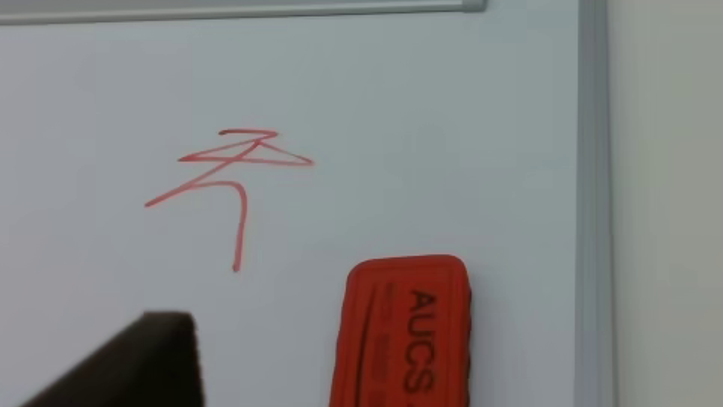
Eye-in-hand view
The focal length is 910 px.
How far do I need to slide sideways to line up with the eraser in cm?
3.2 left
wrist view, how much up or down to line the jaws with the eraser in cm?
17.7 down
